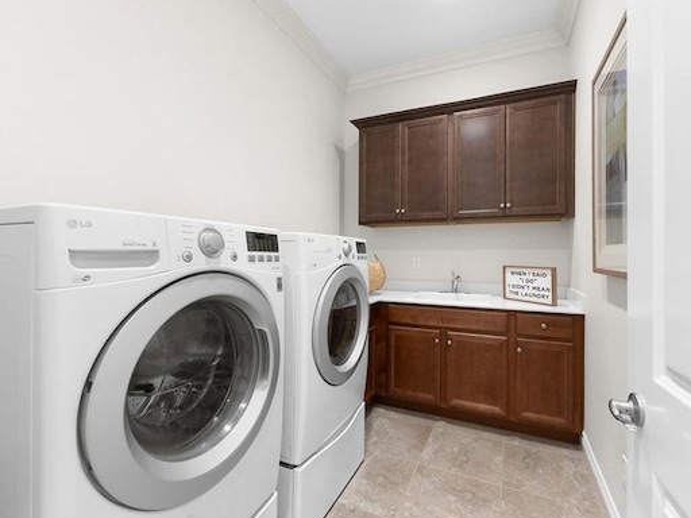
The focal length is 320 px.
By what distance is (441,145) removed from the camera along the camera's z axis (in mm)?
2264

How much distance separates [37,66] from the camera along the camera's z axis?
1161 millimetres

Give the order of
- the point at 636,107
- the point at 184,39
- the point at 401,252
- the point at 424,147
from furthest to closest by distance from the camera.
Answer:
the point at 401,252
the point at 424,147
the point at 184,39
the point at 636,107

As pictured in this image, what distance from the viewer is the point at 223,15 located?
1.77 meters

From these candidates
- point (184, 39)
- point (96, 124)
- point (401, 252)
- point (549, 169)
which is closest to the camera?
point (96, 124)

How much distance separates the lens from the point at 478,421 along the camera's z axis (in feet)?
6.66

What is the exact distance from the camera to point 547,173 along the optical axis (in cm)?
194

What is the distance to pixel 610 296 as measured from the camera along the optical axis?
1264mm

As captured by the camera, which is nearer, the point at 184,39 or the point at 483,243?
the point at 184,39

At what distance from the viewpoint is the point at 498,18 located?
201 cm

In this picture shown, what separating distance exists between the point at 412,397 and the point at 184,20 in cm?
245

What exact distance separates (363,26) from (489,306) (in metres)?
2.05

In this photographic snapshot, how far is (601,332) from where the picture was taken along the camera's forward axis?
4.53ft

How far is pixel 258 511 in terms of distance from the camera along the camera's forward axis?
1084mm

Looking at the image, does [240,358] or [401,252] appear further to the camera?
[401,252]

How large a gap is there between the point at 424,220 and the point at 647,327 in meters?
1.88

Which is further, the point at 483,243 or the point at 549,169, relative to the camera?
the point at 483,243

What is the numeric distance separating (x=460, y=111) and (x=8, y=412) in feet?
8.15

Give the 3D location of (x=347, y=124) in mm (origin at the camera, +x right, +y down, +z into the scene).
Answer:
(45, -1225, 2929)

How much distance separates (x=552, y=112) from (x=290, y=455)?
235 centimetres

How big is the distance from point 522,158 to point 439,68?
1076 mm

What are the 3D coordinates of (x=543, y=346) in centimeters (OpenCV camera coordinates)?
(116, 50, 177)

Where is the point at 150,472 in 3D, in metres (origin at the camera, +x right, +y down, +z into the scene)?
(-0.41, 0.46, 0.76)
